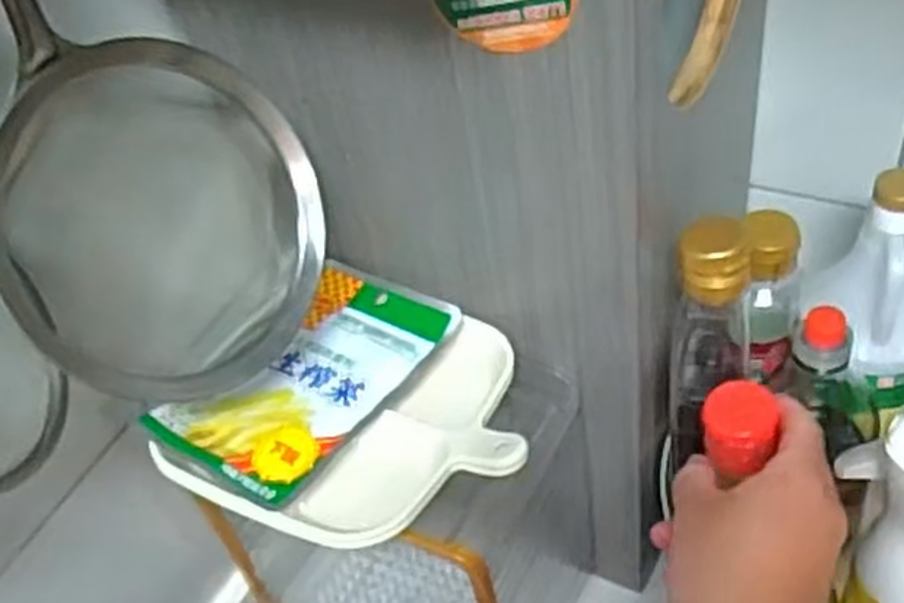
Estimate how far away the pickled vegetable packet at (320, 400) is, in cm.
54.6
